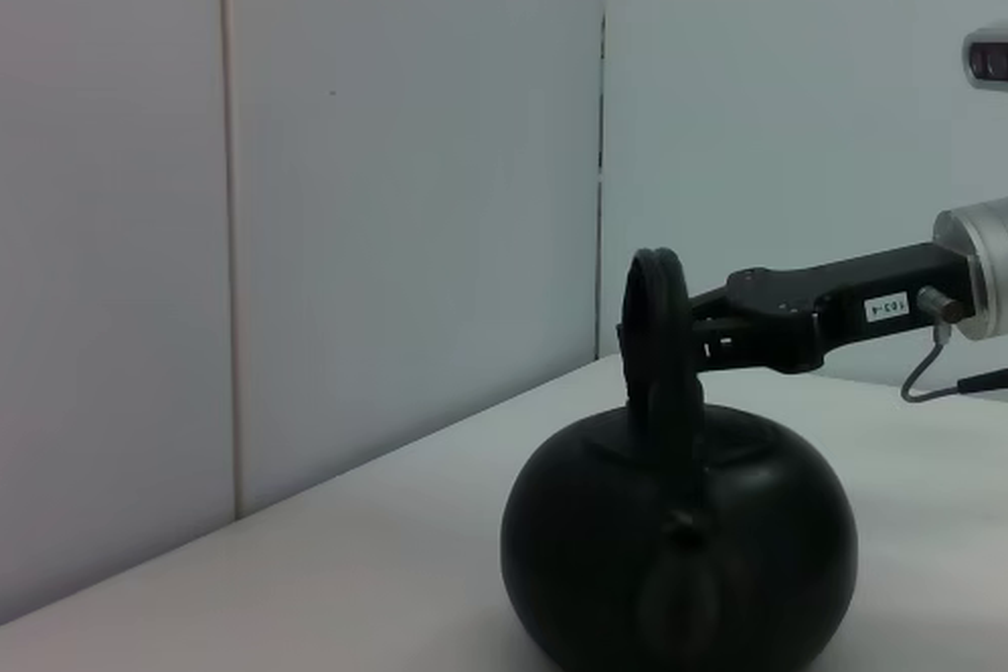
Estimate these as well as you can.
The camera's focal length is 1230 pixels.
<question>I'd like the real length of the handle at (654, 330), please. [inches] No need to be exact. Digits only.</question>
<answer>3</answer>
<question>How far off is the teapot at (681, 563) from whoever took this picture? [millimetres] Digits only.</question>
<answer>410</answer>
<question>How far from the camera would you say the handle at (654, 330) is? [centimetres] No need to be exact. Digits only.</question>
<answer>43</answer>
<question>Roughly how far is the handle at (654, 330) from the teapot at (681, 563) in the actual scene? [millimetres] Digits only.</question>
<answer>79</answer>
